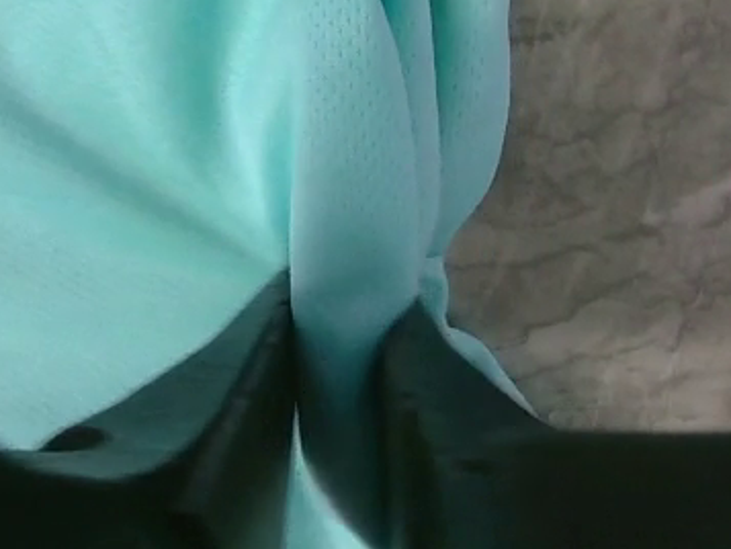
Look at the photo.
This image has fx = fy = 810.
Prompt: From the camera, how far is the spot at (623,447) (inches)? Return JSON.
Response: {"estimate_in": 1.3}

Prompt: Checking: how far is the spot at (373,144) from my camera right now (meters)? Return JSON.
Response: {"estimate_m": 0.110}

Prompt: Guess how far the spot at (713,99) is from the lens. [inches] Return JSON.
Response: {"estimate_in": 5.1}

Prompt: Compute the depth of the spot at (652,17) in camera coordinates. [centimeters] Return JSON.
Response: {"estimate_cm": 12.5}

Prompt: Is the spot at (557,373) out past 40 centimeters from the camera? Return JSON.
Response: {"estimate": false}

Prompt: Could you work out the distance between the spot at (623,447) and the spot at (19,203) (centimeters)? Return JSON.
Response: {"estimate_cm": 13.9}

